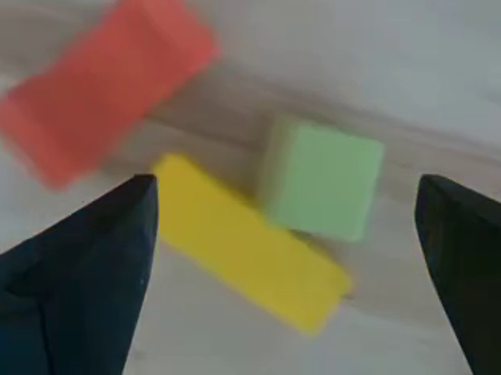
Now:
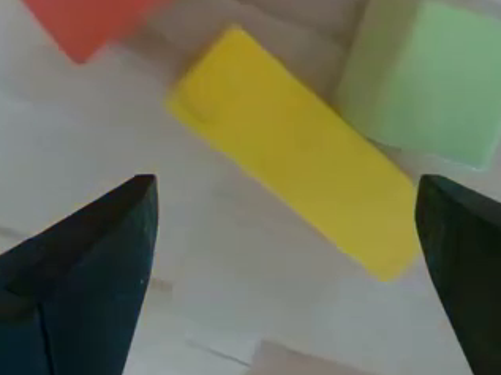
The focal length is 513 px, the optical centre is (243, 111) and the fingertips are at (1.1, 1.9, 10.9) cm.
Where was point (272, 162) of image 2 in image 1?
[209, 250]
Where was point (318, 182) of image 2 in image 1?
[246, 263]
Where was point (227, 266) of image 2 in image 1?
[187, 335]
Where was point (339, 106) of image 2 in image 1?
[257, 202]
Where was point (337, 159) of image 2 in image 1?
[258, 243]
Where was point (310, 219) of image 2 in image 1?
[243, 291]
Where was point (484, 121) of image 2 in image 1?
[355, 207]
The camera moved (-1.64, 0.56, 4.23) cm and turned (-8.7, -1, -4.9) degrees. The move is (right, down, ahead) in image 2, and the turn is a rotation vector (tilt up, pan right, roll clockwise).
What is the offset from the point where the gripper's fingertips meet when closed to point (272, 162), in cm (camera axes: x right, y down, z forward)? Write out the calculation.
Same point in image 1: (209, 250)
Lens distortion: small
Corrected for the turn = (209, 250) rotated by (8.7, 1, 4.9) degrees = (211, 166)
Parallax in x = 211 - 272 = -61 px
Pixels from centre = 211 - 243 = -32 px
Depth = (focal length * move right - pixels from centre * move ahead) / parallax = (513 * (-1.64) - (-32) * 4.23) / (-61) = (-841.32 - (-135.36)) / (-61) = -705.96 / (-61) = 11.6 cm
Right of the camera = (x - centre x) * depth / focal length = (272 - 243) * 11.6 / 513 = 0.7 cm
Down from the camera = (y - centre y) * depth / focal length = (162 - 111) * 11.6 / 513 = 1.2 cm
From the fingertips = (right, down, depth) - fingertips = (0.7, 1.2, 11.6) - (1.1, 1.9, 10.9) = (-0.4, -0.7, 0.7) cm
Between the fingers? maybe
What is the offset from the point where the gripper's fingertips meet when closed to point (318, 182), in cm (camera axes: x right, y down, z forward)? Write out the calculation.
Same point in image 1: (246, 263)
Lens distortion: small
Corrected for the turn = (246, 263) rotated by (8.7, 1, 4.9) degrees = (245, 181)
Parallax in x = 245 - 318 = -73 px
Pixels from centre = 245 - 243 = 2 px
Depth = (focal length * move right - pixels from centre * move ahead) / parallax = (513 * (-1.64) - 2 * 4.23) / (-73) = (-841.32 - 8.46) / (-73) = -849.78 / (-73) = 11.6 cm
Right of the camera = (x - centre x) * depth / focal length = (318 - 243) * 11.6 / 513 = 1.7 cm
Down from the camera = (y - centre y) * depth / focal length = (182 - 111) * 11.6 / 513 = 1.6 cm
From the fingertips = (right, down, depth) - fingertips = (1.7, 1.6, 11.6) - (1.1, 1.9, 10.9) = (0.6, -0.3, 0.7) cm
Between the fingers? maybe
